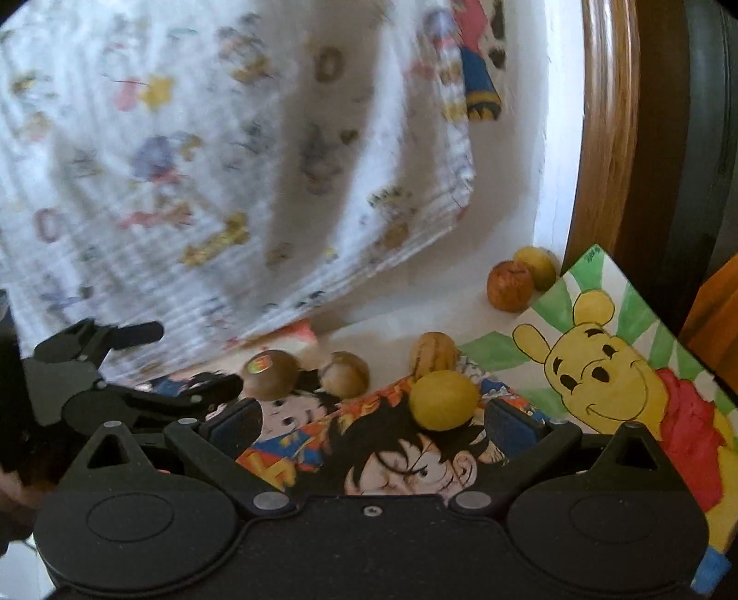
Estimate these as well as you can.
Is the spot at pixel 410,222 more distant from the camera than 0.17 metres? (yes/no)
yes

